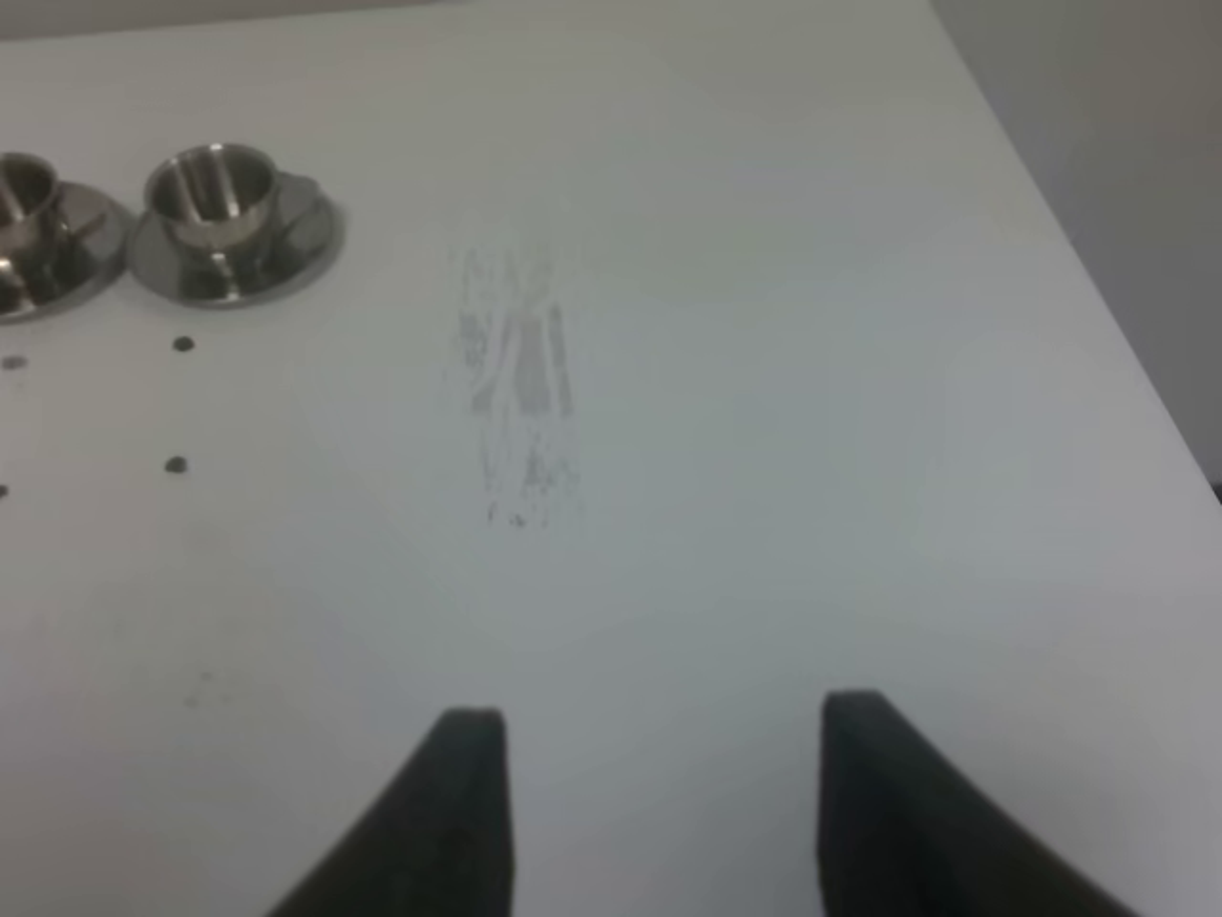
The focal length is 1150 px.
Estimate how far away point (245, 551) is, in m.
0.43
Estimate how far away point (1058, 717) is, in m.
0.39
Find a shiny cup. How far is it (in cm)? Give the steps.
Pixel: (210, 195)
Opposite edges: (147, 209), (277, 209)
Size in pixels = 277 - 147 = 130 px
Real size ~ 5.6 cm
Depth = focal length * real size / size in pixels = 1150 * 5.6 / 130 = 49.5 cm
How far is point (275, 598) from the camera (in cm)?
41.6
